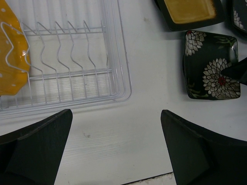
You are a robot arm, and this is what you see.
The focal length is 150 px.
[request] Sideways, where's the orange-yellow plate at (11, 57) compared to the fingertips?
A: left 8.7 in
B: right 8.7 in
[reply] A
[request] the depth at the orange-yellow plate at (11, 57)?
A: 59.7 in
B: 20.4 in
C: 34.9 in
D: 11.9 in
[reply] D
